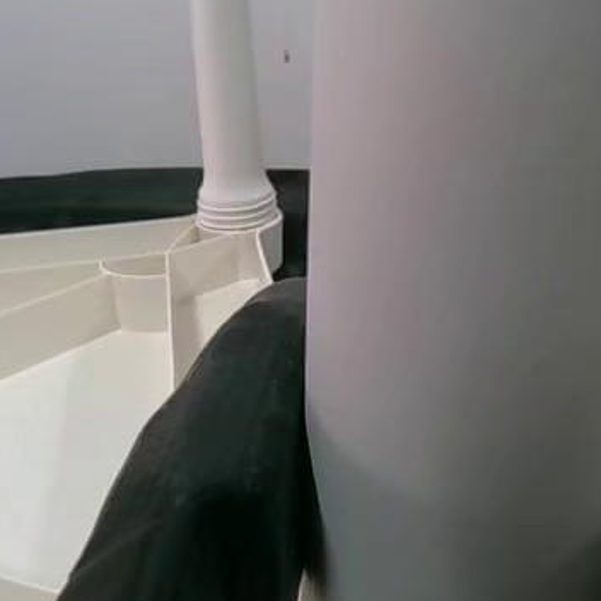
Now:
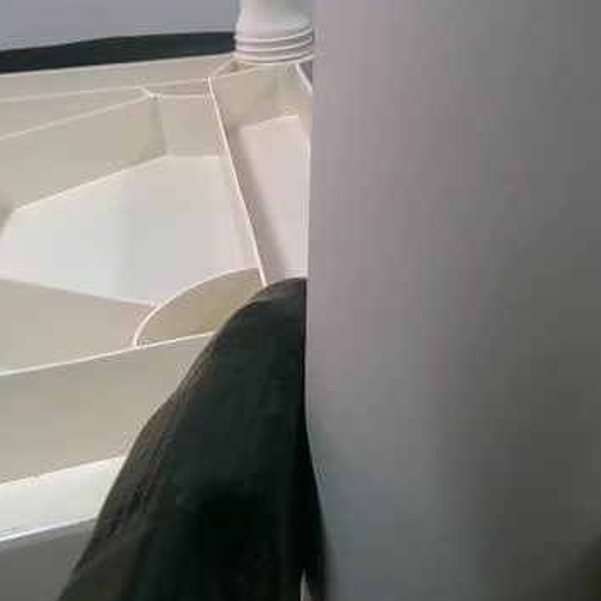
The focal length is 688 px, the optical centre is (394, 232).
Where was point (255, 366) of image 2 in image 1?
on the gripper
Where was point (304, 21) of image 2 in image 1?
[267, 189]
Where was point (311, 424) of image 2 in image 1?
on the gripper
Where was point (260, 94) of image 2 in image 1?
[218, 260]
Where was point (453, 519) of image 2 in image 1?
out of view
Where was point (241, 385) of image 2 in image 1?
on the gripper
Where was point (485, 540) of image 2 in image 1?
out of view
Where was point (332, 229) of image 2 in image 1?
moved
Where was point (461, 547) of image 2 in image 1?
out of view
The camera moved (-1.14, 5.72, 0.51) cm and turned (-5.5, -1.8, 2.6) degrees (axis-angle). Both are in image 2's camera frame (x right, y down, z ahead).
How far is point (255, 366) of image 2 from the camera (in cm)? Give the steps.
Same point in image 1: it moves with the camera, so can't triangulate
Depth by eye ≈ 6.4 cm
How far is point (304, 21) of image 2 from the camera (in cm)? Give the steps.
Same point in image 1: (267, 189)
Lens distortion: small
Without the rotation = (267, 189) rotated by (5.5, 1.8, -2.6) degrees = (285, 128)
Disparity in y = 128 - 21 = 107 px
Pixels from centre = 128 - 232 = -104 px
Depth = (focal length · move down - pixels from centre · move ahead) / disparity = (688 · 5.72 - (-104) · 0.51) / 107 = (3935.36 - (-53.04)) / 107 = 3988.4 / 107 = 37.3 cm
